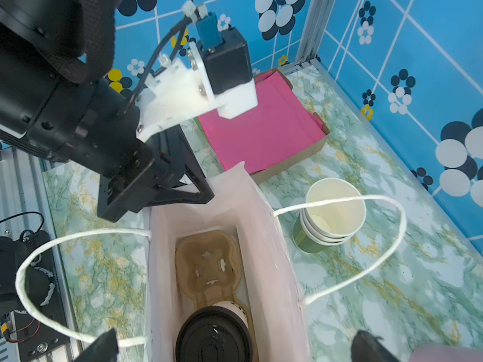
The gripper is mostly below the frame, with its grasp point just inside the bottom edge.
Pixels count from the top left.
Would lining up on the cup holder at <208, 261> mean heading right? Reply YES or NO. NO.
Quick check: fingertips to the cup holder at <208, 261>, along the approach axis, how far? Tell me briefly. About 31.5 cm, forward only.
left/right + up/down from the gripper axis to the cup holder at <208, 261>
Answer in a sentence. Go 3.5 cm to the left and 21.9 cm down.
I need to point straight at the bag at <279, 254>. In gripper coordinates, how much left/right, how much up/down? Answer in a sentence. The sideways and vertical offset from the gripper's axis to the bag at <279, 254> is 4.6 cm to the right and 5.5 cm down.
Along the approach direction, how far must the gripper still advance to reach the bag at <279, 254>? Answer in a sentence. The bag at <279, 254> is 12.3 cm ahead.
